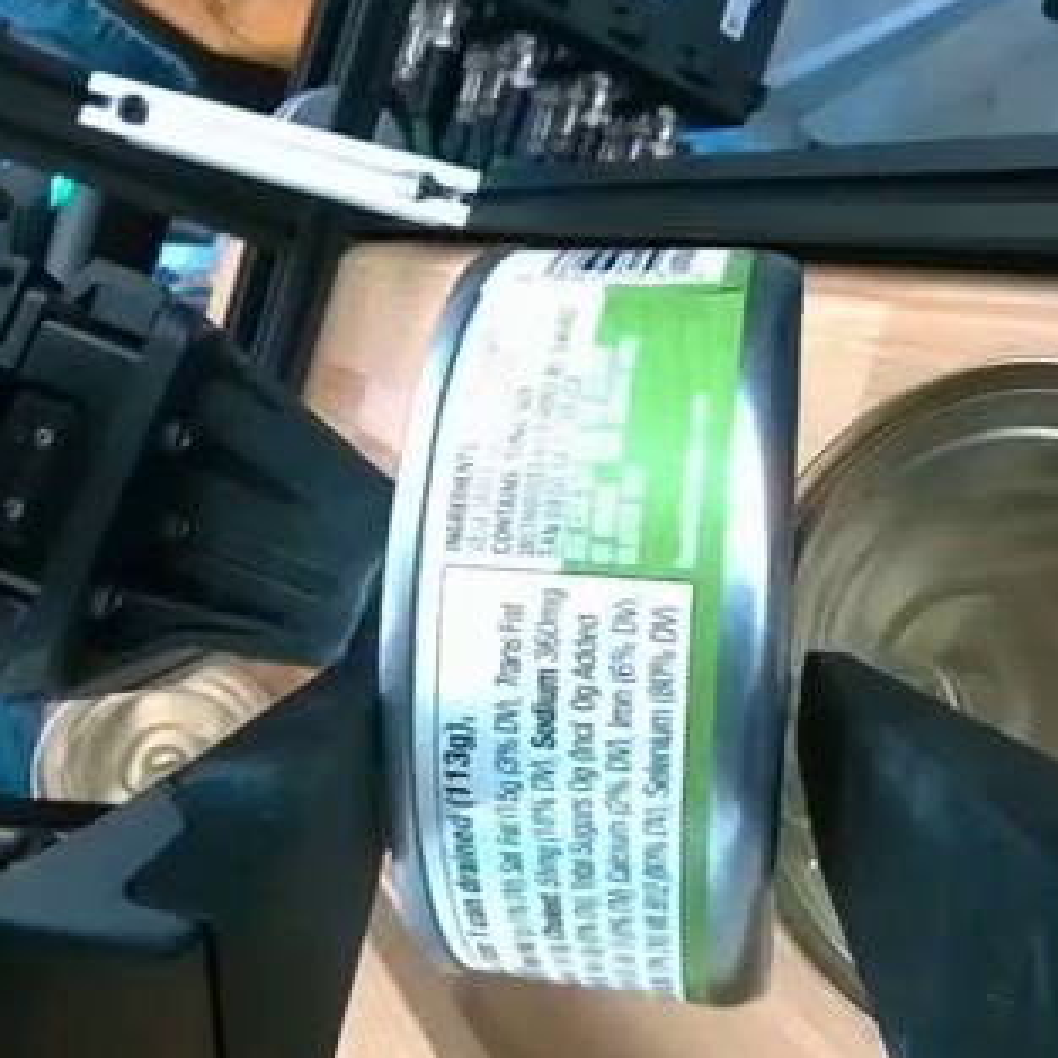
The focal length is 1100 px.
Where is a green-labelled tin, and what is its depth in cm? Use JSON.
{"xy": [593, 491], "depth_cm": 8.3}
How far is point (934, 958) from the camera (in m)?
0.078
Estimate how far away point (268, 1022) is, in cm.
6.0
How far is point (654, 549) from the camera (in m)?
0.081
